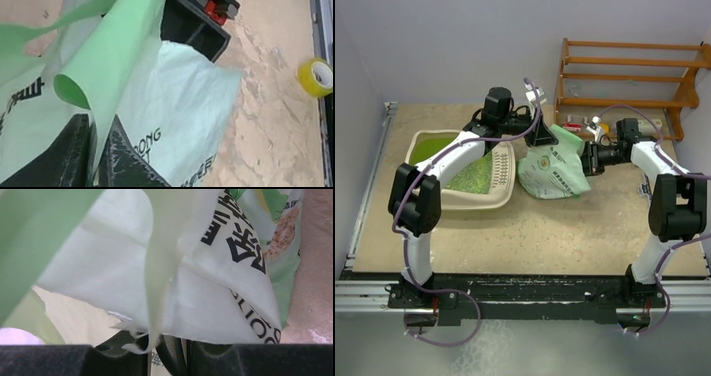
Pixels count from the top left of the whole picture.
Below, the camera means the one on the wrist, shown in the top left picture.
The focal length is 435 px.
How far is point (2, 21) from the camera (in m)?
0.416
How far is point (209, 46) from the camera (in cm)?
25.4
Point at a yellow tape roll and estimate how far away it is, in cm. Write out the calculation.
Pixel: (315, 76)
Edge pixels: (308, 61), (325, 95)
Size in pixels = √((325 − 308)² + (95 − 61)²) = 38 px
Real size ≈ 4.7 cm
Distance from the camera = focal length × real size ÷ size in pixels = 435 × 4.7 ÷ 38 = 53.8 cm
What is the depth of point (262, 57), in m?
0.527
